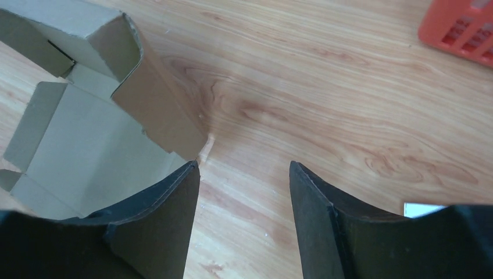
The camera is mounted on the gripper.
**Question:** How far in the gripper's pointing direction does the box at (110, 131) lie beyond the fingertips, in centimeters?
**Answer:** 11.3 cm

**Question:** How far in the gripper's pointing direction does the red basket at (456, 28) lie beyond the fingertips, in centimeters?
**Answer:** 9.2 cm

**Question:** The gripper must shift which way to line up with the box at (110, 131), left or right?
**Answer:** left

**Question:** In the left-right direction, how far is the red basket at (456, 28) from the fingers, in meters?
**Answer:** right: 0.157 m

